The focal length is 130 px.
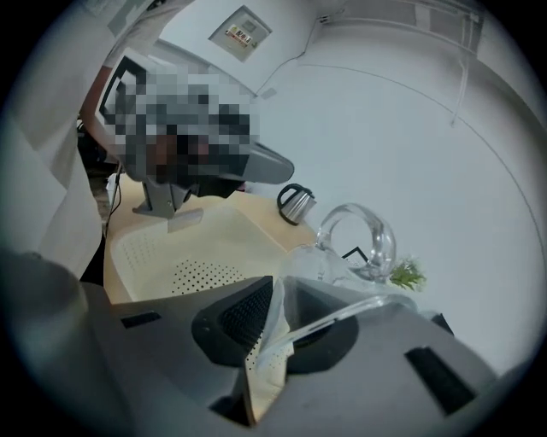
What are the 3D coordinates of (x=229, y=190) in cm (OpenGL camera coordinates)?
(-6.3, 3.7, -17.6)

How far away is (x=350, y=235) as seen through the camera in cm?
75.0

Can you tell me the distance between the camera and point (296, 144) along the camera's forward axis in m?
1.01

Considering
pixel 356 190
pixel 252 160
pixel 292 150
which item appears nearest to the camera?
pixel 252 160

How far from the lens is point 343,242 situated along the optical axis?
780mm

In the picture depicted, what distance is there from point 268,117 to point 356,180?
115.5 cm

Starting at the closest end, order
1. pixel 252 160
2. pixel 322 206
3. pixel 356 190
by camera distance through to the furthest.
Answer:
pixel 252 160 → pixel 356 190 → pixel 322 206

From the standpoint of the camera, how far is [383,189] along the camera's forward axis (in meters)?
0.63

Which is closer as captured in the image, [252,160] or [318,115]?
[252,160]

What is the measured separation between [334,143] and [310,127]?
0.28m

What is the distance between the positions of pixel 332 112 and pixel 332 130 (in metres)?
0.18

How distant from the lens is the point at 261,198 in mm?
829

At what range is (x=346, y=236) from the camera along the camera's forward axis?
76.7 cm

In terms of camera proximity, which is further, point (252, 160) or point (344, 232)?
point (344, 232)

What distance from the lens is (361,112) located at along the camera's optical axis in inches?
26.77

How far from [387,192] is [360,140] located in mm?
393

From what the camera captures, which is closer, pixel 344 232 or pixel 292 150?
pixel 344 232

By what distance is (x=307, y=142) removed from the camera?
3.120 ft

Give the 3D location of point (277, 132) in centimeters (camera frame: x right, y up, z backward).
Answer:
(3.0, 82.2, -114.0)

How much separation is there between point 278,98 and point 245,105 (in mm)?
387

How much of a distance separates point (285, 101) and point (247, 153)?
5.039ft

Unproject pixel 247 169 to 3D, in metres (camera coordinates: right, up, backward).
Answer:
(-0.024, 0.041, -0.109)

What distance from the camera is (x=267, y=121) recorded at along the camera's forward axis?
1232 millimetres
